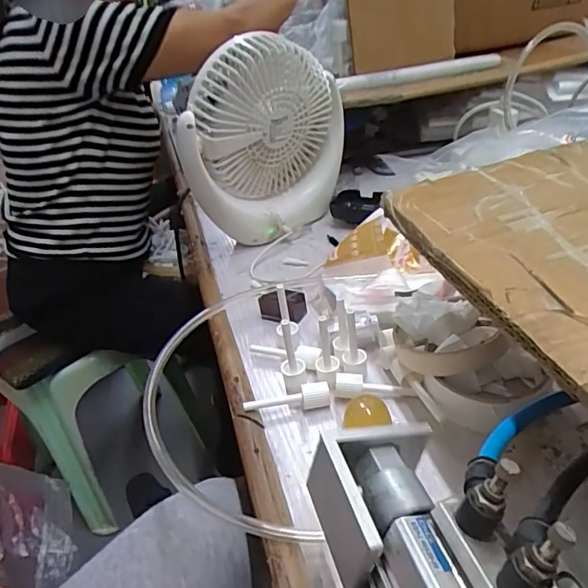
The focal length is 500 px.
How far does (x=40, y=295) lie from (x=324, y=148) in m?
0.58

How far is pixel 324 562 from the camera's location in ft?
0.92

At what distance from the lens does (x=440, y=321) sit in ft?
1.21

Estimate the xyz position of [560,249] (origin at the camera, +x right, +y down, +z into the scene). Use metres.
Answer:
(0.139, -0.023, 0.262)

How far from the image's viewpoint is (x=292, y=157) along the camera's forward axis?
607 millimetres

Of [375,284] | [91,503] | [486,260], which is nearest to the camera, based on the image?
[486,260]

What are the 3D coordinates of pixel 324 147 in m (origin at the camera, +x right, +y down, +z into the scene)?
(0.038, -0.179, 0.613)

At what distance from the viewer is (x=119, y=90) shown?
0.76 meters

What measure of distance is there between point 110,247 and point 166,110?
1.588 feet

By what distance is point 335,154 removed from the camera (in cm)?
61.6

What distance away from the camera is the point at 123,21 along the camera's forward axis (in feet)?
2.24

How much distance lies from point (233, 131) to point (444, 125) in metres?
0.40

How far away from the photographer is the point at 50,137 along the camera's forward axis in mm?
776

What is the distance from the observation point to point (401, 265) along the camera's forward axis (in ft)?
1.60

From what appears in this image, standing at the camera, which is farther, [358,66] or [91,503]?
[91,503]

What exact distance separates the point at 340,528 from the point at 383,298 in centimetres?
24.0

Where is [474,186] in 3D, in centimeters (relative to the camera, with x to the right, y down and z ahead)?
(11.9, -7.1, 33.1)

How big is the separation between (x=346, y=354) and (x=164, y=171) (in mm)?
760

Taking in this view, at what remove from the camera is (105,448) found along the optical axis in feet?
4.19

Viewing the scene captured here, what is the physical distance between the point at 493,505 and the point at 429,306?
0.21m

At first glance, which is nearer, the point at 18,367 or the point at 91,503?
the point at 18,367

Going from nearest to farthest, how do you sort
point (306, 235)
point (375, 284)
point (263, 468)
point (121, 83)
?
point (263, 468)
point (375, 284)
point (306, 235)
point (121, 83)

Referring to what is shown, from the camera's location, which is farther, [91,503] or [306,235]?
[91,503]
